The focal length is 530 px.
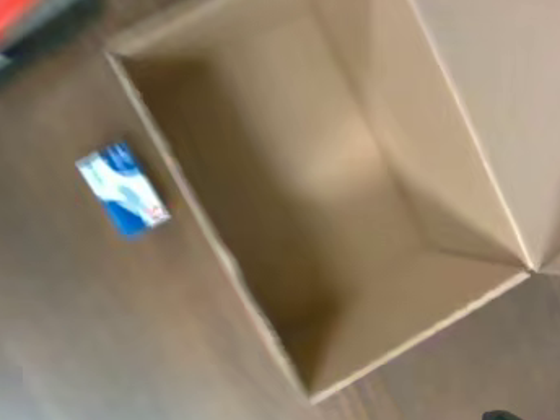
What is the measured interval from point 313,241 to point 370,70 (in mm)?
114

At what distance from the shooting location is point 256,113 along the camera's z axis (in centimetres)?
34.8

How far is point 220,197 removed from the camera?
344 mm

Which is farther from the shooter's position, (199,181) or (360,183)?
(360,183)

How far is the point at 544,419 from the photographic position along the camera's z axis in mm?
406

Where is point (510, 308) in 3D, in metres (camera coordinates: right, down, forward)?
(0.165, 0.072, 0.396)

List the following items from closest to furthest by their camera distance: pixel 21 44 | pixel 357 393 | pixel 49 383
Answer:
pixel 21 44, pixel 49 383, pixel 357 393

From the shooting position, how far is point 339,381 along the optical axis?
269 mm

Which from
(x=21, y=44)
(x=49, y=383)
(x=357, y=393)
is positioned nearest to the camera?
(x=21, y=44)

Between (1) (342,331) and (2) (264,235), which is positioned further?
(2) (264,235)

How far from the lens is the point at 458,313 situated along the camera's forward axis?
11.00 inches

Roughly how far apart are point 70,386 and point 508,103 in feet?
1.008

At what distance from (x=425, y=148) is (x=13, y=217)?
0.826 ft

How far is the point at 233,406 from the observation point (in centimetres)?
35.2

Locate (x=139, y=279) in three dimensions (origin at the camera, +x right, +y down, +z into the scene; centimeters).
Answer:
(-9.2, 4.5, 33.4)

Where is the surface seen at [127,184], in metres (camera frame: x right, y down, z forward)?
(-0.093, -0.015, 0.316)

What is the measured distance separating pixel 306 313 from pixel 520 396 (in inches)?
6.98

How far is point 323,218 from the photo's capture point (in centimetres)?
36.1

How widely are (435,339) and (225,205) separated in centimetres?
17.8

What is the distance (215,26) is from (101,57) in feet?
0.280

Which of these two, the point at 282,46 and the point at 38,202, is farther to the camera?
the point at 282,46

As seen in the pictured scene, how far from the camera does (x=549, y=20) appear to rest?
31.0 cm

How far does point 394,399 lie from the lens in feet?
1.240
